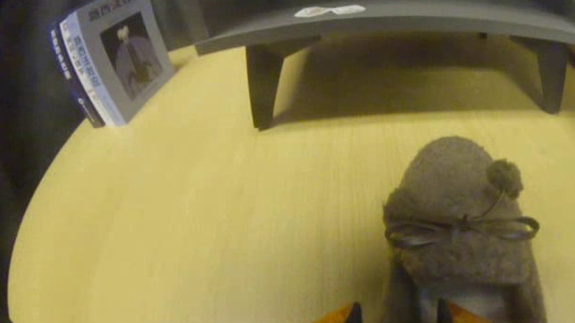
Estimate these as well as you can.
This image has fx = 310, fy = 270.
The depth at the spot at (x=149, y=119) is 17.1 inches.
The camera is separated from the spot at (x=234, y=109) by 14.9 inches.
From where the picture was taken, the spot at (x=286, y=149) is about 11.9 inches away.
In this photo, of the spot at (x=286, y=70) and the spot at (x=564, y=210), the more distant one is the spot at (x=286, y=70).
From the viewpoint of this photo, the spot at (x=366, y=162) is 10.4 inches away.
